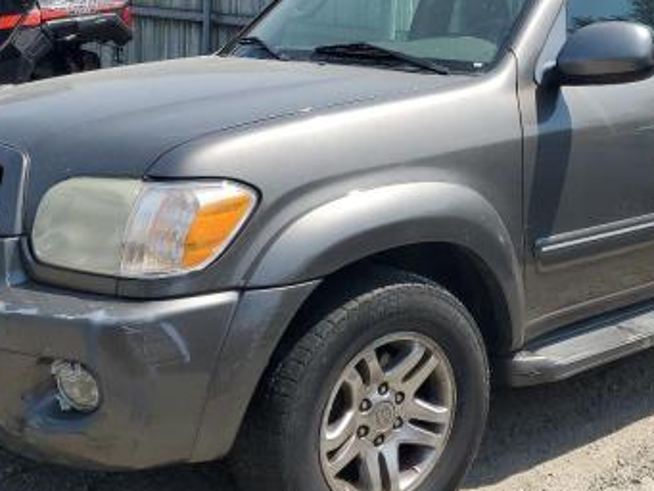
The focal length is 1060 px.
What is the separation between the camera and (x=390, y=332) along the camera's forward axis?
3.01 m

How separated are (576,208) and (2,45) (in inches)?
253

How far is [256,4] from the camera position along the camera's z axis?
10.7 m

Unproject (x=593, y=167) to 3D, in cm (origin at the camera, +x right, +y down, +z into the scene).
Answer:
(89, -26, 349)

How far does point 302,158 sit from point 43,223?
686mm

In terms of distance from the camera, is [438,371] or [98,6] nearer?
[438,371]

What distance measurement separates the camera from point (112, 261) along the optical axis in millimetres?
2686

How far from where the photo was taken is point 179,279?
105 inches

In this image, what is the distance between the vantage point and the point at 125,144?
282 cm

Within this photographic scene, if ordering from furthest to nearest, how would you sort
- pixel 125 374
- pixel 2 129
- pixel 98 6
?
pixel 98 6 > pixel 2 129 > pixel 125 374

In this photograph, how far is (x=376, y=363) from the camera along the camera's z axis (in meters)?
3.05

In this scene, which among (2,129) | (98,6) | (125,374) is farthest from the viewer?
(98,6)

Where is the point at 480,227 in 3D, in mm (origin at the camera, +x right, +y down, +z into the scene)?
(459, -54, 3163)

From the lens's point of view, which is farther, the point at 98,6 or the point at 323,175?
the point at 98,6

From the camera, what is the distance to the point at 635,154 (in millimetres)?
3605

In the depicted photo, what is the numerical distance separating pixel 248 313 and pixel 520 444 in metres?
1.60

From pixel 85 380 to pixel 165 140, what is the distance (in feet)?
2.09

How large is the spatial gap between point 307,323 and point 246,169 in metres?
0.46

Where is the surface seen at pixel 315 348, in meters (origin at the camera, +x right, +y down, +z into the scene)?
(-0.03, 0.27, 2.85)

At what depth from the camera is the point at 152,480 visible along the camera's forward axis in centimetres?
359

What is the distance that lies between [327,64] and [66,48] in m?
6.40

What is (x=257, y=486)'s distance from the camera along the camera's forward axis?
2.92 metres
